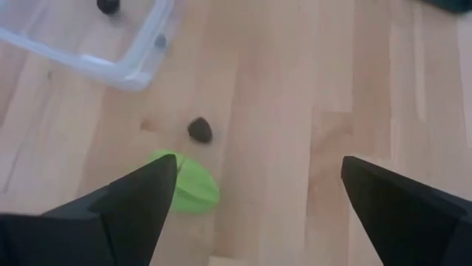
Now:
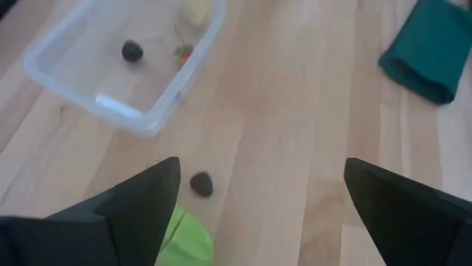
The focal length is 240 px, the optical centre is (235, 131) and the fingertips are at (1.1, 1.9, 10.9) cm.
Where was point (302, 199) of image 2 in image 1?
[306, 137]
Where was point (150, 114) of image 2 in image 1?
[124, 65]
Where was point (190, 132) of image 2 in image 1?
[181, 80]
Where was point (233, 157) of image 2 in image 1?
[229, 100]
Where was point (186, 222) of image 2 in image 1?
[188, 167]
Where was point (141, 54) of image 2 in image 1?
[117, 5]
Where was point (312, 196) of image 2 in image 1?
[317, 131]
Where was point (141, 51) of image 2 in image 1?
[116, 1]
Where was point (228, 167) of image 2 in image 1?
[225, 111]
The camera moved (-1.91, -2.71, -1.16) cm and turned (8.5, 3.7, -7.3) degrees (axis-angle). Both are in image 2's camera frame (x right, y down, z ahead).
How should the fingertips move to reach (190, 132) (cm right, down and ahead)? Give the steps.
Match in image 1: (181, 80)
Lens distortion: small
Corrected for the turn = (181, 80) rotated by (-8.5, -3.7, 7.3) degrees = (171, 108)
Disparity in y = 108 - 132 = -24 px
Pixels from centre = 108 - 131 = -23 px
Depth = (focal length * move down - pixels from centre * move ahead) / disparity = (240 * (-2.71) - (-23) * (-1.16)) / (-24) = (-650.4 - 26.68) / (-24) = -677.08 / (-24) = 28.2 cm
Right of the camera = (x - centre x) * depth / focal length = (190 - 235) * 28.2 / 240 = -5.3 cm
Down from the camera = (y - centre y) * depth / focal length = (132 - 131) * 28.2 / 240 = 0.1 cm
Offset = (right, down, depth) - fingertips = (-5.3, 0.1, 28.2) - (1.1, 1.9, 10.9) = (-6.4, -1.8, 17.3) cm
Would the fingertips close on that exact spot? no
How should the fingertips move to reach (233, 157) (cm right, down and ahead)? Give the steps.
Match in image 1: (229, 100)
Lens distortion: small
Corrected for the turn = (229, 100) rotated by (-8.5, -3.7, 7.3) degrees = (215, 134)
Disparity in y = 134 - 157 = -23 px
Pixels from centre = 134 - 131 = 3 px
Depth = (focal length * move down - pixels from centre * move ahead) / disparity = (240 * (-2.71) - 3 * (-1.16)) / (-23) = (-650.4 - (-3.48)) / (-23) = -646.92 / (-23) = 28.1 cm
Right of the camera = (x - centre x) * depth / focal length = (233 - 235) * 28.1 / 240 = -0.2 cm
Down from the camera = (y - centre y) * depth / focal length = (157 - 131) * 28.1 / 240 = 3.0 cm
Offset = (right, down, depth) - fingertips = (-0.2, 3.0, 28.1) - (1.1, 1.9, 10.9) = (-1.3, 1.1, 17.2) cm
Would the fingertips close on that exact spot? no
